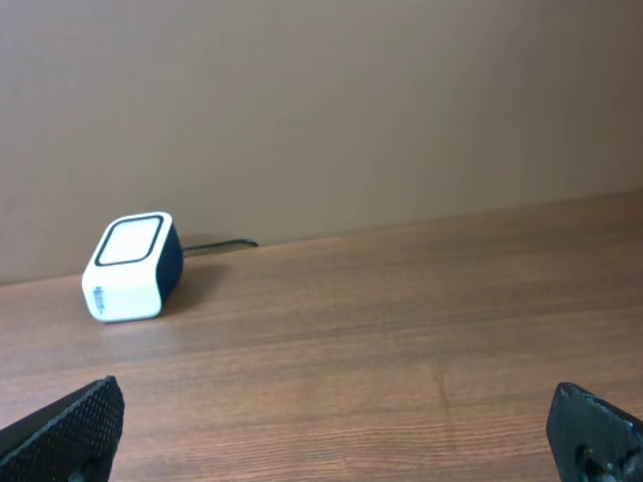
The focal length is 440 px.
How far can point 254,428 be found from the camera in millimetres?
337

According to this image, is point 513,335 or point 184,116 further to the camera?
point 184,116

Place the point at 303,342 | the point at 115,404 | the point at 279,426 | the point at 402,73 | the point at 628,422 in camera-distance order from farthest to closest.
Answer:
the point at 402,73, the point at 303,342, the point at 279,426, the point at 115,404, the point at 628,422

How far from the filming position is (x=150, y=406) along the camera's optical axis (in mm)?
381

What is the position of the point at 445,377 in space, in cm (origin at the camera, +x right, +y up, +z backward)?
(10.0, -10.9, -35.0)

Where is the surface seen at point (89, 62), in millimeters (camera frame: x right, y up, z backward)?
(-283, 219, -548)

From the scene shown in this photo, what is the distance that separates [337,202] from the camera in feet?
2.038

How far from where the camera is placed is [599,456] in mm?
76

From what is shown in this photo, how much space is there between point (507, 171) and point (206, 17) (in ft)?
1.412

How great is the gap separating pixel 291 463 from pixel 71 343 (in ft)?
1.060

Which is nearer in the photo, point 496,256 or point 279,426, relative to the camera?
point 279,426

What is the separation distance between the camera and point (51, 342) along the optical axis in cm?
50.8

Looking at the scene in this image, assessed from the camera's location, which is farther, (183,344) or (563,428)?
(183,344)

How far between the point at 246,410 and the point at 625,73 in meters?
0.592

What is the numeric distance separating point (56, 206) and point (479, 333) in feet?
1.907

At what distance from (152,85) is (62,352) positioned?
13.03 inches

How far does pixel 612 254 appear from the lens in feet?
1.522

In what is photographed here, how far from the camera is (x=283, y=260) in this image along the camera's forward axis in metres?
0.591

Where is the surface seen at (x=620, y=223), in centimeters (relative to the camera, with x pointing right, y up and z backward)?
(36.4, 2.2, -52.2)

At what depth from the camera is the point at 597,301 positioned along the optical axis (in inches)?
15.77

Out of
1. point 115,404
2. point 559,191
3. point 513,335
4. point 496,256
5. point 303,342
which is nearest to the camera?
point 115,404

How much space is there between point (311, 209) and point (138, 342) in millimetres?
280

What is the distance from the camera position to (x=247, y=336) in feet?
1.474
